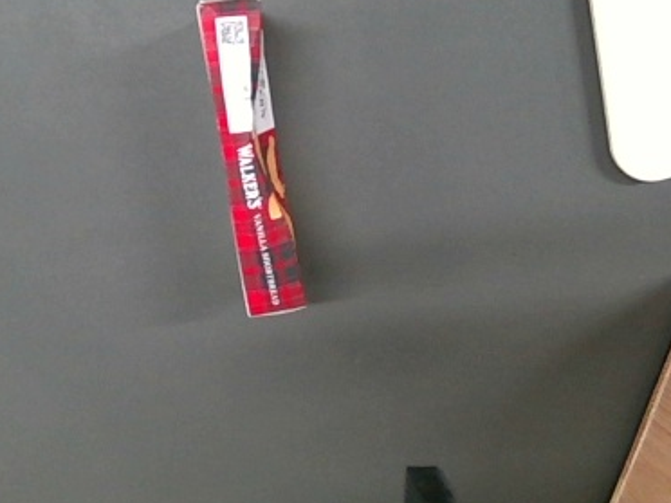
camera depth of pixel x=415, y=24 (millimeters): 545
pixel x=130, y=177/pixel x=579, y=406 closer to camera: pixel x=130, y=177
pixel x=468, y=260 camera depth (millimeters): 597
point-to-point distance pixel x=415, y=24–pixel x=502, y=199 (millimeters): 156
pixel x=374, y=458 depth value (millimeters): 633
